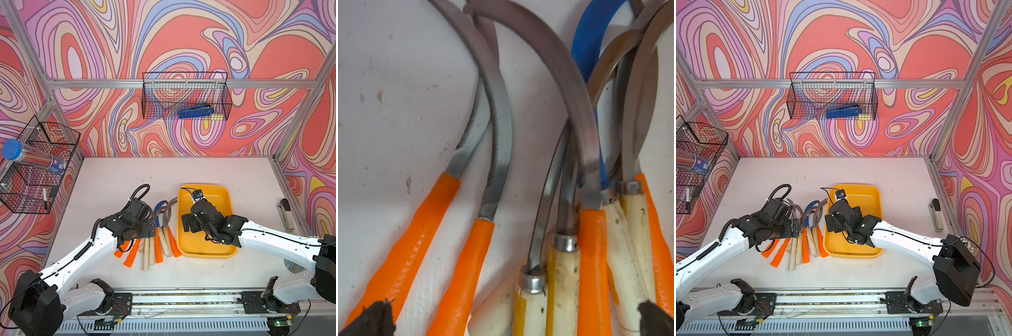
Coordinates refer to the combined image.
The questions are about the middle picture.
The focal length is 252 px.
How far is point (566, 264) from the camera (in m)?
0.16
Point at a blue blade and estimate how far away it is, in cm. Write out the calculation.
Position in the image: (597, 22)
Endpoints: (579, 20), (605, 32)
Apparent span = √((605 - 579)² + (32 - 20)²) = 29 px
Physical span ≈ 2.1 cm
Depth = focal length · physical span / apparent span = 252 · 2.1 / 29 = 18.2 cm
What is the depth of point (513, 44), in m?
0.20
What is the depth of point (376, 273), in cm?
17.3
